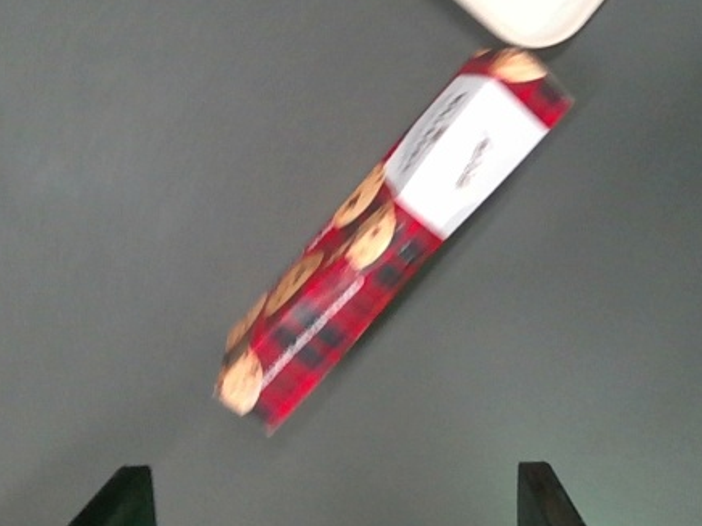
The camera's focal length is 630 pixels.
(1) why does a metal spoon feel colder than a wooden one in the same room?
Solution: metal conducts heat away from your hand faster than wood does.
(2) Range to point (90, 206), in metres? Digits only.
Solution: 0.39
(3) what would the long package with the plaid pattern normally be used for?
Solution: it's normally used to hold and sell cookies.
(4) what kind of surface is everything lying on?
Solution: a plain dark grey surface
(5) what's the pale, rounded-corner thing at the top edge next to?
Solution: it's next to one end of the long red plaid package.
